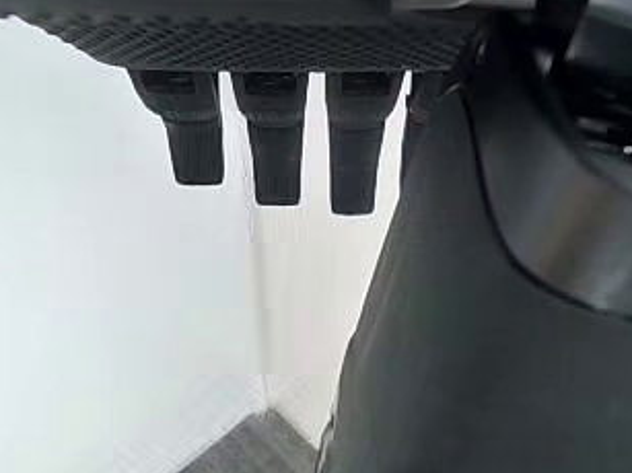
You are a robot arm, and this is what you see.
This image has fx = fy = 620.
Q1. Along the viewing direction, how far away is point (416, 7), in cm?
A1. about 6.3 cm

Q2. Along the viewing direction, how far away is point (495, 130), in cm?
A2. about 5.5 cm

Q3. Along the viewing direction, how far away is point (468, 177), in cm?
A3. about 5.7 cm

